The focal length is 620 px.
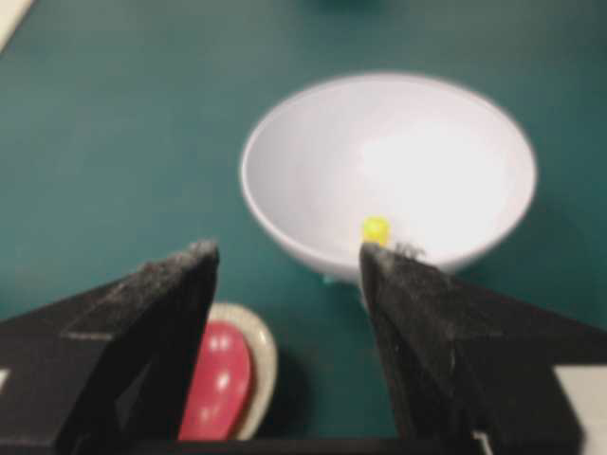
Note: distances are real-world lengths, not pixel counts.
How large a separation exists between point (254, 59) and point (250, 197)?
25.3cm

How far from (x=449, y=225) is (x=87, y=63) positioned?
13.87 inches

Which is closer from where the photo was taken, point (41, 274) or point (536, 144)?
point (41, 274)

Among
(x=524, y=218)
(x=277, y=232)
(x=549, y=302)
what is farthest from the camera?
(x=524, y=218)

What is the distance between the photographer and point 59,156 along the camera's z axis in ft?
1.461

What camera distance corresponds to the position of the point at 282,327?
0.333 metres

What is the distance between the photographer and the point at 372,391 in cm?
30.3

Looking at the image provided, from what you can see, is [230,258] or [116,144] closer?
[230,258]

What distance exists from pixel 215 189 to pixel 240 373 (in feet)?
0.521

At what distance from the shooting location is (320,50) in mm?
531

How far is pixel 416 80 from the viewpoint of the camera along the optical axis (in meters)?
0.374

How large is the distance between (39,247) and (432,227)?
0.242m

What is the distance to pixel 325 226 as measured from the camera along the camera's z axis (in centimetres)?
36.5

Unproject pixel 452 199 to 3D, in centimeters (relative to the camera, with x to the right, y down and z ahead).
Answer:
(9.2, -2.2, 37.1)

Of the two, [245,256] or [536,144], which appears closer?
[245,256]

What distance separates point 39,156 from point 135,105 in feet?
0.277

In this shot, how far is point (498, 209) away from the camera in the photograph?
0.330 meters

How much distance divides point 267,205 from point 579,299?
177mm

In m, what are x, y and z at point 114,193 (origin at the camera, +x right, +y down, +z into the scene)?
(-0.125, -0.029, 0.415)

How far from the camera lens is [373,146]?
1.287ft

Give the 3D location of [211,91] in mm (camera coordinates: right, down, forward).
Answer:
(-71, -117, 495)

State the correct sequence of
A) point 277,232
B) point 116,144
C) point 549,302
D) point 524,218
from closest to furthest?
point 277,232 < point 549,302 < point 524,218 < point 116,144

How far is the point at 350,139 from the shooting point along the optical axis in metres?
0.388
